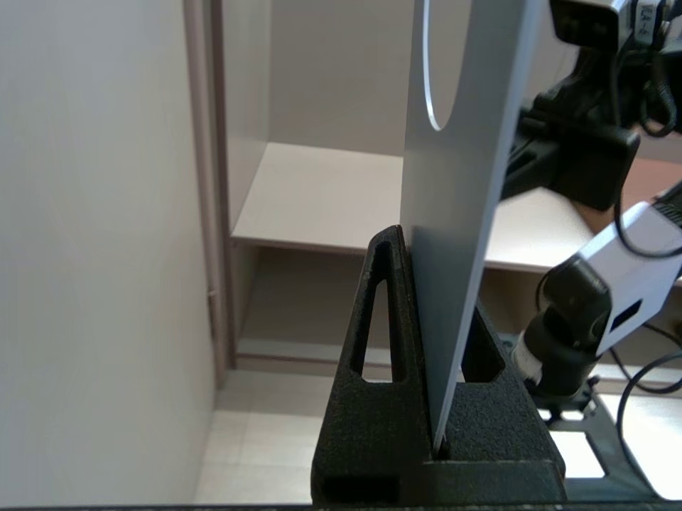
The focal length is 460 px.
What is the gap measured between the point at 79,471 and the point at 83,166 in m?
0.264

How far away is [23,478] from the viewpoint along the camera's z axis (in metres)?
0.333

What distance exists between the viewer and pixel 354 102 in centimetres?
116.8

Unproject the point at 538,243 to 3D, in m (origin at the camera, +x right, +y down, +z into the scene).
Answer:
(0.436, -0.028, 1.005)

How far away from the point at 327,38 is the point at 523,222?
2.064 ft

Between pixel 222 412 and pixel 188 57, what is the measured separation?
69.7 centimetres

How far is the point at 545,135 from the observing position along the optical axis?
0.344 metres

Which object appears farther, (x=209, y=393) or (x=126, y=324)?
(x=209, y=393)

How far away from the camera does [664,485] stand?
965mm

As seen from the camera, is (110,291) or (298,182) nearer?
(110,291)

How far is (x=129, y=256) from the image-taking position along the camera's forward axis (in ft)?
1.621

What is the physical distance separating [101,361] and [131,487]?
19.2 centimetres

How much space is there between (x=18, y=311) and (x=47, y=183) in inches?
3.62

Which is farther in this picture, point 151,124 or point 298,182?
point 298,182

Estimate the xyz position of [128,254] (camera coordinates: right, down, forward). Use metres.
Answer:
(-0.222, -0.001, 0.489)

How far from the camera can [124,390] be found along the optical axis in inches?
19.64

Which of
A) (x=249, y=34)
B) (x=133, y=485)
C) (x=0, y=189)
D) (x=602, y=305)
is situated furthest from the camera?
(x=249, y=34)

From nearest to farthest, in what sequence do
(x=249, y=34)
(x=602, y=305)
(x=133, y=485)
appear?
(x=602, y=305) → (x=133, y=485) → (x=249, y=34)

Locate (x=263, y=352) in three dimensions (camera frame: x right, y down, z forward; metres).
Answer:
(-0.177, 0.220, 1.054)

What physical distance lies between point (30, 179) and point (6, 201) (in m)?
0.028

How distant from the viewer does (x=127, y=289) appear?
1.613 ft

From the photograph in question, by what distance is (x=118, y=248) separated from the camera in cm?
46.4

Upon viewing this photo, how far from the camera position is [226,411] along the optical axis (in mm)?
989
